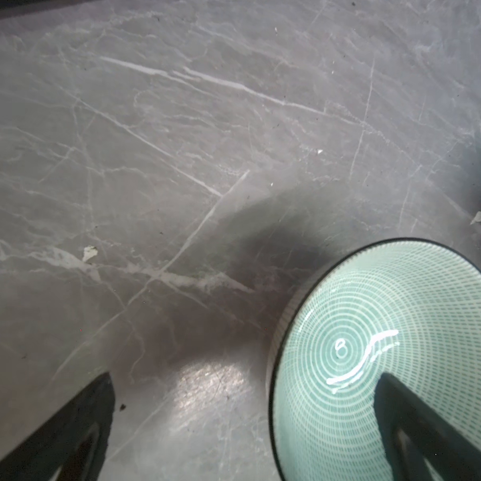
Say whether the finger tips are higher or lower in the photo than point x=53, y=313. lower
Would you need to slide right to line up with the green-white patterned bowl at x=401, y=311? yep
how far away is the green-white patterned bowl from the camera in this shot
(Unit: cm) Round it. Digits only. 15
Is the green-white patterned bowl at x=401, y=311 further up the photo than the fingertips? yep
